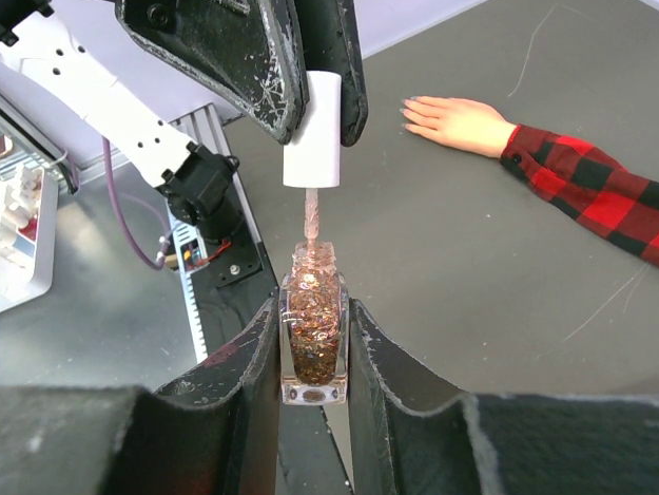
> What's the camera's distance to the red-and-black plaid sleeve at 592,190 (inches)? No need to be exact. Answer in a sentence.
From the viewpoint of this photo, the red-and-black plaid sleeve at 592,190 is 19 inches away.
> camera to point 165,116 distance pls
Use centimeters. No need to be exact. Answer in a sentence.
Seen from the camera, point 165,116 lies at a depth of 79 centimeters.
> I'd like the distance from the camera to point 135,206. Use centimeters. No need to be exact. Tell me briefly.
The range from the camera to point 135,206 is 70 centimeters.
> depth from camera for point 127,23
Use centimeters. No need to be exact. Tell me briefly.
The camera sees point 127,23 at a depth of 13 centimeters.
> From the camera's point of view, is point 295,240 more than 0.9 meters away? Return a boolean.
False
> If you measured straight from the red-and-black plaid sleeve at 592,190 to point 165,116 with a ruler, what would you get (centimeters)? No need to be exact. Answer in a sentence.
Point 165,116 lies at a distance from the red-and-black plaid sleeve at 592,190 of about 72 centimeters.
